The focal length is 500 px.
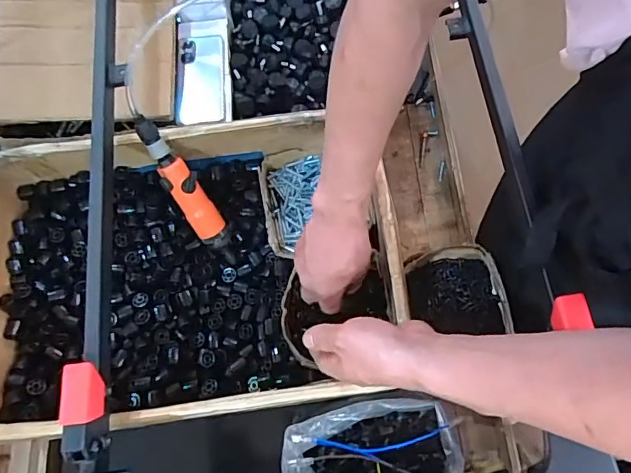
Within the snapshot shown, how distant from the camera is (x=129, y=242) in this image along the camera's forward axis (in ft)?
2.317

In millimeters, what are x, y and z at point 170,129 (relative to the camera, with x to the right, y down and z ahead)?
(-187, -139, 637)

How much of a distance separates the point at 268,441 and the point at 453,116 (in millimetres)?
707

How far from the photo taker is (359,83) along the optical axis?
452 mm

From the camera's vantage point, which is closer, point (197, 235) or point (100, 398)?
point (100, 398)

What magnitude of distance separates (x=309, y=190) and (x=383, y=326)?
0.322m

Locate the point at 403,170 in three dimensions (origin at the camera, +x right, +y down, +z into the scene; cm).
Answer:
(15.0, -11.2, 82.9)

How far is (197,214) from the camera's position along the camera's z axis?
673mm

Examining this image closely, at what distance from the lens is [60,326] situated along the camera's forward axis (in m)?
0.692

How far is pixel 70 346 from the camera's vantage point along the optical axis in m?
0.691

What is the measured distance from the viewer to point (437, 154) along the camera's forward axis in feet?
2.764

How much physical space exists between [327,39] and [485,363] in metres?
0.575

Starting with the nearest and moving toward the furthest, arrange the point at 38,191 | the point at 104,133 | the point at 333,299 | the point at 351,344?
1. the point at 351,344
2. the point at 333,299
3. the point at 104,133
4. the point at 38,191

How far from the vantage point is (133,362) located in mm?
681

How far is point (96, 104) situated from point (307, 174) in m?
0.298

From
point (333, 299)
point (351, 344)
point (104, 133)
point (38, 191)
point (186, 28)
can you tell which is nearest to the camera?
point (351, 344)

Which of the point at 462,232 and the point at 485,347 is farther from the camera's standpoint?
the point at 462,232

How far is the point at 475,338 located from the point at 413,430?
16.4 cm

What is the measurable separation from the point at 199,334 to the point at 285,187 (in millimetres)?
242

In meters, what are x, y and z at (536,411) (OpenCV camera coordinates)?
(0.163, 0.128, 0.370)

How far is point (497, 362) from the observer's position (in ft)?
1.310

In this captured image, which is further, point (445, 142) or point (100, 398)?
point (445, 142)

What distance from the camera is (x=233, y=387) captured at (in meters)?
0.665
